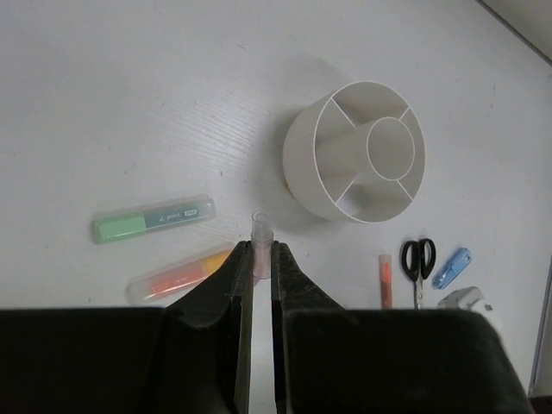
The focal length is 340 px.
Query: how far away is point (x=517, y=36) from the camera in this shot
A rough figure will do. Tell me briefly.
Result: Around 61 cm.
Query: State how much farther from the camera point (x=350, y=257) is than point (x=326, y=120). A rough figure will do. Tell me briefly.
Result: Around 10 cm deeper.
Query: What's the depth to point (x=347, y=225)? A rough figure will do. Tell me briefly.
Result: Estimated at 45 cm.
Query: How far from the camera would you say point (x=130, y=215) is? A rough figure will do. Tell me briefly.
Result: Roughly 33 cm from the viewpoint.
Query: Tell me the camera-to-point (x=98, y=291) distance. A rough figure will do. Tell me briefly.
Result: Roughly 32 cm.
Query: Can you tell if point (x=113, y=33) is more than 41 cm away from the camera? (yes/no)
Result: No
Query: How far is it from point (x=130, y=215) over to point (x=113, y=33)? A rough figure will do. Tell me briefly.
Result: It comes to 18 cm.
